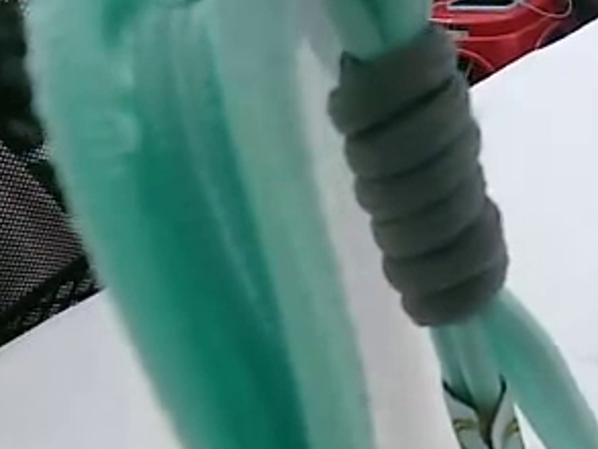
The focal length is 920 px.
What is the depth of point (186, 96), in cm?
8.2
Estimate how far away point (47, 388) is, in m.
0.41
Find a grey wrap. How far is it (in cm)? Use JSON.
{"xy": [399, 107], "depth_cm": 10.4}
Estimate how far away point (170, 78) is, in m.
0.08
